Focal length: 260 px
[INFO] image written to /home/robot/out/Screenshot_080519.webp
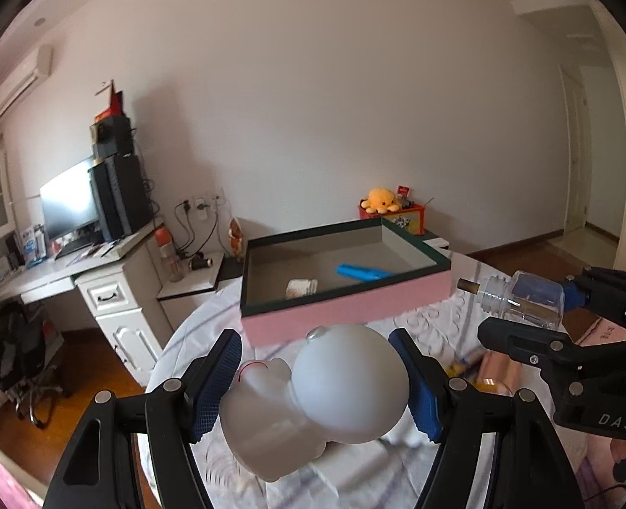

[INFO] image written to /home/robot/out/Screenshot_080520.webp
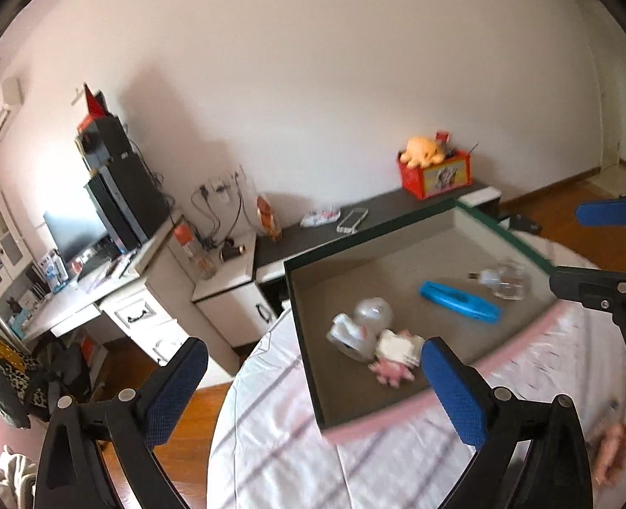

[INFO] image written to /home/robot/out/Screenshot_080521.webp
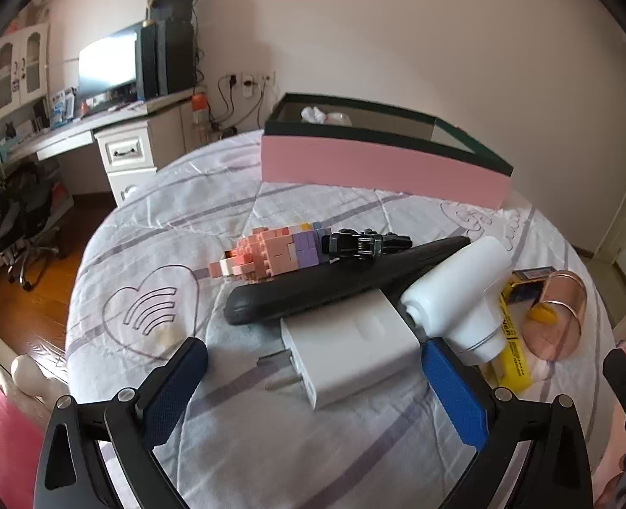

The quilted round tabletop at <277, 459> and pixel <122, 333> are 9.9 centimeters apart.
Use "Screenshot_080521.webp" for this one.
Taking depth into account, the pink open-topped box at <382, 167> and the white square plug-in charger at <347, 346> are 18.4 centimeters apart.
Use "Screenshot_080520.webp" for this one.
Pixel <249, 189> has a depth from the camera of 118.4 centimeters.
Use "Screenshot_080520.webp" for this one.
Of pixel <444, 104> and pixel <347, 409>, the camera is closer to pixel <347, 409>.
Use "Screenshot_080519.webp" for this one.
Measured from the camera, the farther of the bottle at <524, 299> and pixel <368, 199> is pixel <368, 199>.
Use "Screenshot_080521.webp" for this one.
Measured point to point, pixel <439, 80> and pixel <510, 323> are 140.1 centimeters apart.
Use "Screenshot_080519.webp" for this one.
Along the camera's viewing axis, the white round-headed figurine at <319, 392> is 6.8 centimeters out.
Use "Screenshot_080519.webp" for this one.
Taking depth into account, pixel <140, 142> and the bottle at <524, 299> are 157.6 centimeters apart.
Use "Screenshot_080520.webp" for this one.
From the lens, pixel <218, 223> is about 123.8 centimeters away.
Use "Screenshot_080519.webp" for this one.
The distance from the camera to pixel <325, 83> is 118.4 centimeters.
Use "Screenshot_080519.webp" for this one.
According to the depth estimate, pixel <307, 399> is 6.9 centimeters from the camera.
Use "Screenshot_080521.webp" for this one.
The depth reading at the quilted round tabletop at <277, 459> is 7.3 centimeters.
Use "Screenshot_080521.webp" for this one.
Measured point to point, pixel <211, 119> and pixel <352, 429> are 146.8 centimeters apart.
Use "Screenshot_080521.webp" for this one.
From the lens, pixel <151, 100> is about 75.3 centimeters away.
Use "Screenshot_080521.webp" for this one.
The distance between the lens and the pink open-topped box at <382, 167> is 22.9 centimeters.
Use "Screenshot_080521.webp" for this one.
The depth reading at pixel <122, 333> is 10.4 centimeters.
